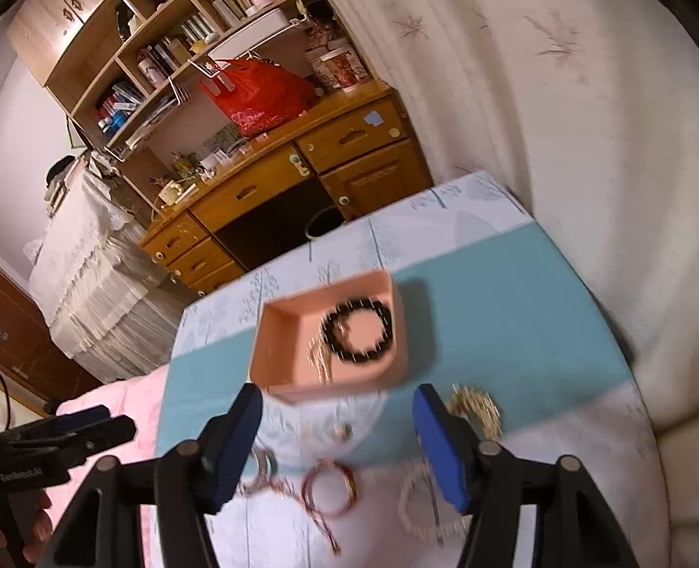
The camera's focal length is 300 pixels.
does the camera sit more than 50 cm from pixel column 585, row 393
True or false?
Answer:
False
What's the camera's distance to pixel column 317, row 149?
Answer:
Roughly 89 cm from the viewpoint.
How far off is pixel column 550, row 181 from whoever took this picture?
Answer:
25 cm or so.
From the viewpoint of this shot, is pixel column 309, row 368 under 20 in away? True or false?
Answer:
True
